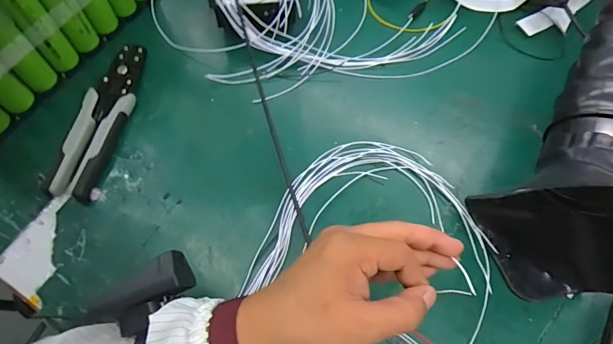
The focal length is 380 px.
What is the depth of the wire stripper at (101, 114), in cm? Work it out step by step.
Edges: (129, 44), (58, 196)
Real span: about 18.8 cm
Span in pixels = sqrt((129 - 58)^2 + (196 - 44)^2) = 168 px
Distance = focal length * real span / span in pixels = 380 * 18.8 / 168 = 42.5 cm
